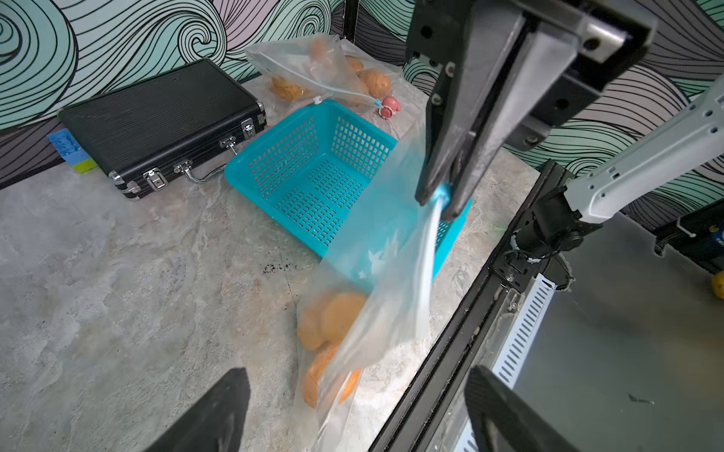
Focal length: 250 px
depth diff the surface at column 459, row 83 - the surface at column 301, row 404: -0.25 m
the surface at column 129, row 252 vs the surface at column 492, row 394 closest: the surface at column 492, row 394
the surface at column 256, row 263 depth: 0.44 m
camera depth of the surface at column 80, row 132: 0.43 m
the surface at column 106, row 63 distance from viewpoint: 0.47 m
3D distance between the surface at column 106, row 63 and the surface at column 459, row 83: 0.67 m
